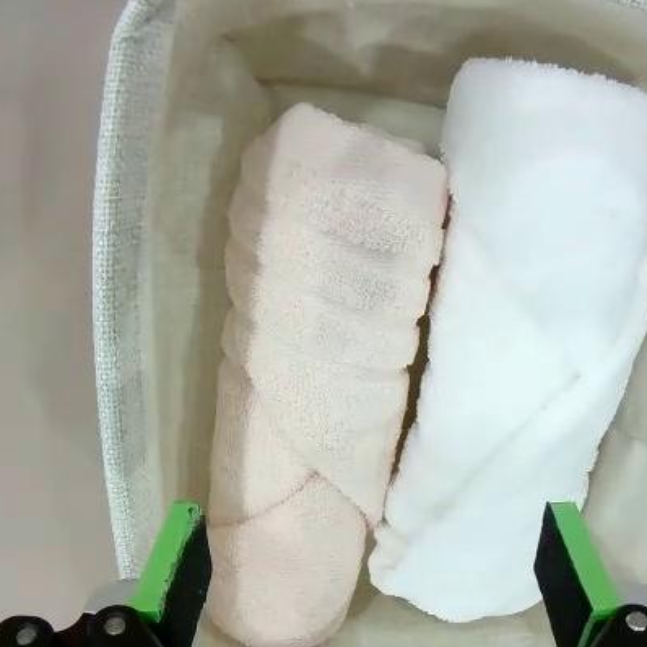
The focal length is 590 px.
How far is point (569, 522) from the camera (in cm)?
12.7
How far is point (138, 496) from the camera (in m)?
0.153
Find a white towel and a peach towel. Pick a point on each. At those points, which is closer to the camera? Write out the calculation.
White towel: at (556, 151), depth ≈ 15.4 cm
Peach towel: at (337, 207), depth ≈ 17.9 cm
Comparison: 15.4 < 17.9
Closer: white towel
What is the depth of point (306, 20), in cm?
15.2
